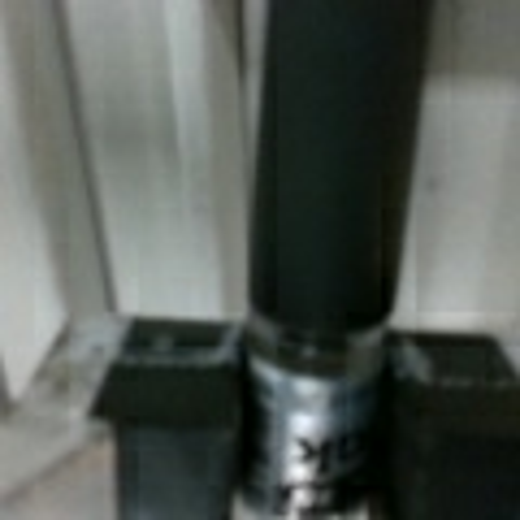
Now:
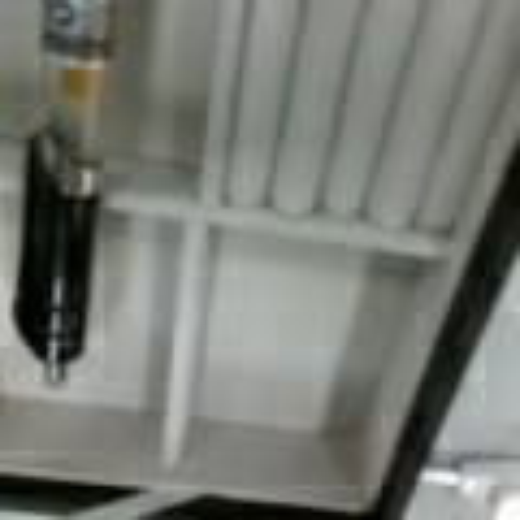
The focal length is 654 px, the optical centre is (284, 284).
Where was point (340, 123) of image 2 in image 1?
out of view
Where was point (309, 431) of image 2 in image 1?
out of view
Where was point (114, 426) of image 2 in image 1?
out of view
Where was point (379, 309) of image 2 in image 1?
out of view
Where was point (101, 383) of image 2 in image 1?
out of view
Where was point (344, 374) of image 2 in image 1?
out of view
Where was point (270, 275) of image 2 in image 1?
out of view
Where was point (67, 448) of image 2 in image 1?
out of view
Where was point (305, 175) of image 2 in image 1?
out of view
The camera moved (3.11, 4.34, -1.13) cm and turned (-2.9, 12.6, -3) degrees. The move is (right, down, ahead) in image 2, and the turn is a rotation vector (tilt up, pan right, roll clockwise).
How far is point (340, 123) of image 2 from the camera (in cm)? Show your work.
Match in image 1: out of view, so can't triangulate
Depth by eye ≈ 12.8 cm
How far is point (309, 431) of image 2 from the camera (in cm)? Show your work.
Match in image 1: out of view, so can't triangulate
Depth by eye ≈ 18.7 cm
